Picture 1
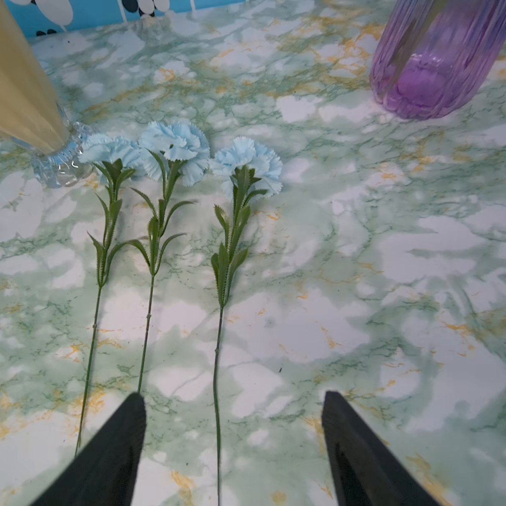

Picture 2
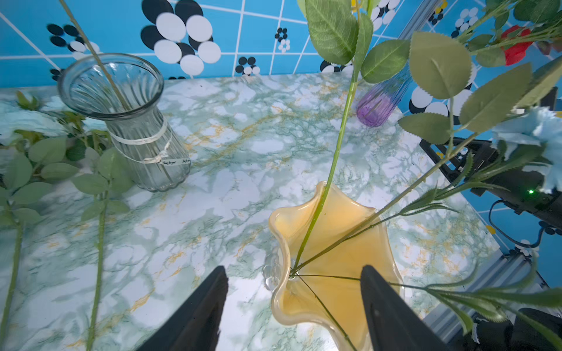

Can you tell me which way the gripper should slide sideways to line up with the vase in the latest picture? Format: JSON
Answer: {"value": "left"}
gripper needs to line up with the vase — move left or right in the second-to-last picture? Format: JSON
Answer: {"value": "right"}
